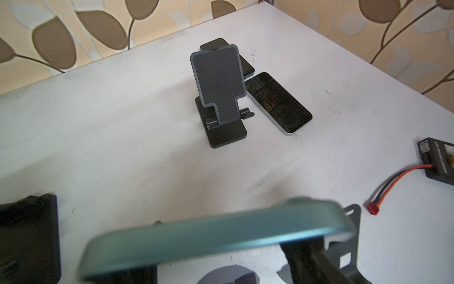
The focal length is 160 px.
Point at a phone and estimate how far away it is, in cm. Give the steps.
Position in the image: (279, 105)
Edge pixels: (252, 78), (301, 127)
Span in the image = √((301 - 252)² + (127 - 78)²) = 69 px
Actual span ≈ 14.3 cm
Distance from the camera = focal length × actual span / span in the image = 160 × 14.3 / 69 = 33.2 cm
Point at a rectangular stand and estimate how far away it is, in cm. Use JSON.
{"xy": [230, 132], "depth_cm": 28.4}
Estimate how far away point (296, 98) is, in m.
0.335
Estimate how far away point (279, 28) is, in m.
0.466
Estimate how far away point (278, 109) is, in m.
0.309
